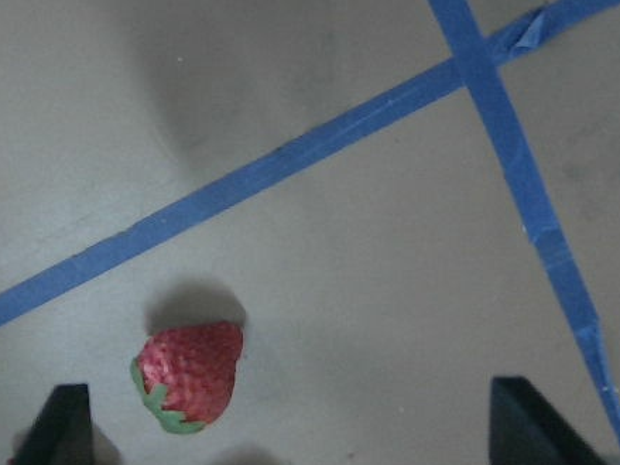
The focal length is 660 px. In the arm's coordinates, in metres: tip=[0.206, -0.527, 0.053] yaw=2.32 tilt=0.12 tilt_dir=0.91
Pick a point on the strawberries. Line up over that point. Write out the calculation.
Strawberries: pixel (188, 373)
Going straight down, the gripper lands at: (271, 297)
Error right in the picture ≈ -0.026 m
Error up in the picture ≈ -0.011 m
Picture right, in the arm's axes = (cos(yaw), sin(yaw)) = (cos(2.32), sin(2.32)) = (-0.681, 0.732)
Picture up, in the arm's axes = (-sin(yaw), cos(yaw)) = (-0.732, -0.681)
Move = error right × picture right + error up × picture up = -0.026 × (-0.681, 0.732) + (-0.011) × (-0.732, -0.681) = (0.026, -0.012) m
Target = tip + move = (0.206, -0.527) + (0.026, -0.012) = (0.232, -0.539) m
Distance to move = √(0.026² + (-0.012)²) = 0.029 m
Lined up before the move (within 0.02 m)? 0.029 ≥ 0.02, so no
